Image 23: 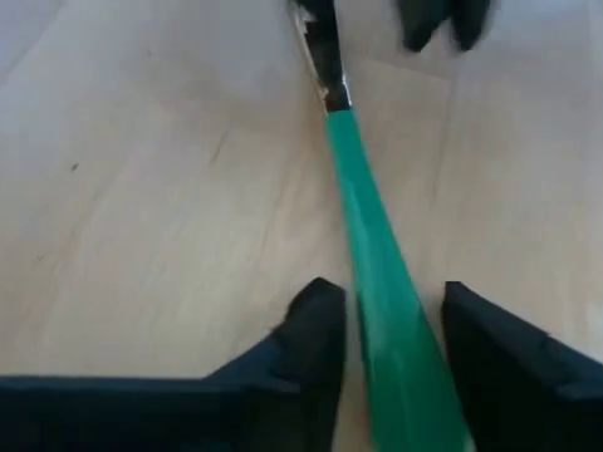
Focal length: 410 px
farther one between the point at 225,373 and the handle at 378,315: handle at 378,315
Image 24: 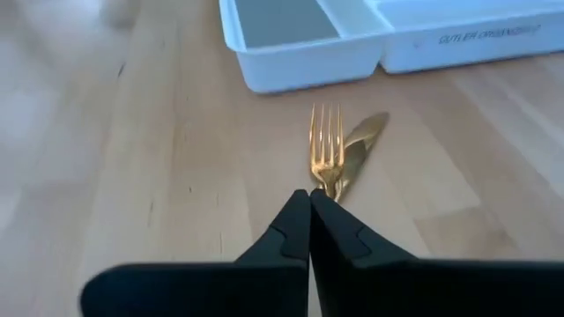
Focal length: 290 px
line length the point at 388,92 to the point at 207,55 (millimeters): 176
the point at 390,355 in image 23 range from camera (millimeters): 85
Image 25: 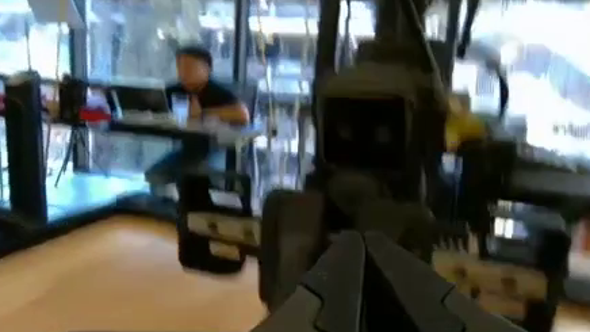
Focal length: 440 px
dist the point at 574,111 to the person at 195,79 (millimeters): 2448
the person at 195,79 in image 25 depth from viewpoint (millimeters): 2715
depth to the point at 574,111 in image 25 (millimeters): 2794
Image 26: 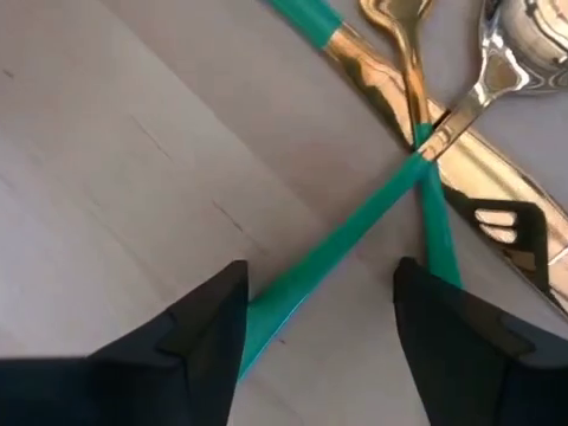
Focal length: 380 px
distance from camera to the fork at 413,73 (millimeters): 103
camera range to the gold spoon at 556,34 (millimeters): 97
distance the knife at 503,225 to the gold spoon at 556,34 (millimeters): 51
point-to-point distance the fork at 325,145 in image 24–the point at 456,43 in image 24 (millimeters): 142
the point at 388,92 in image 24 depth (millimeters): 245
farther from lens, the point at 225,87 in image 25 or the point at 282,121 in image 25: point at 282,121 in image 25
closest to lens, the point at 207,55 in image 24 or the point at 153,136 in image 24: point at 153,136 in image 24
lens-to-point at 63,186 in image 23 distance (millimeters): 110
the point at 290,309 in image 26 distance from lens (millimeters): 112
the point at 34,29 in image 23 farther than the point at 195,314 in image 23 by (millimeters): 36
